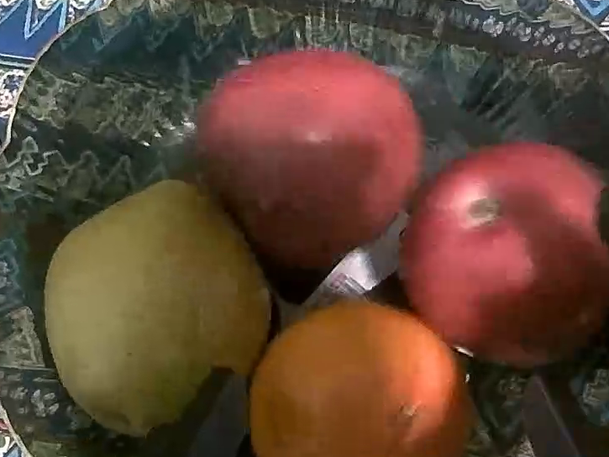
Operator: Cropping steadily from the right border, which object starts losing pixels first: the red apple or the yellow-green fruit at pixel column 151, row 296?
Robot: the red apple
Operator: If the photo were flipped upside down, which of the yellow-green fruit at pixel column 151, row 296 or the red apple would end up nearer the top edge?
Robot: the yellow-green fruit
Operator: Looking at a see-through print of this image from behind, is the red apple to the right or left of the yellow-green fruit at pixel column 151, row 296?
Robot: left
